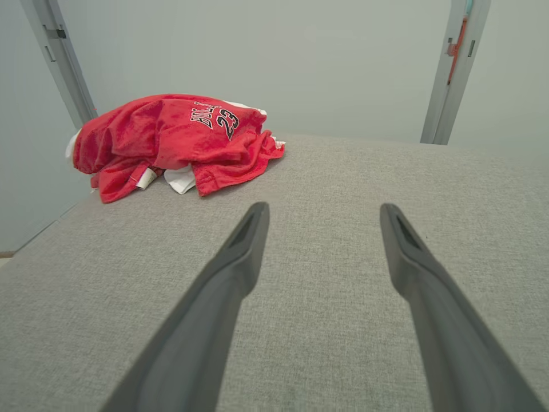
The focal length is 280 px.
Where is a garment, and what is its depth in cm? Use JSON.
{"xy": [174, 139], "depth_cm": 30.6}
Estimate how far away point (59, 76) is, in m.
0.668
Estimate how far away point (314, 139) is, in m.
0.456
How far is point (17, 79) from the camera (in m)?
0.573
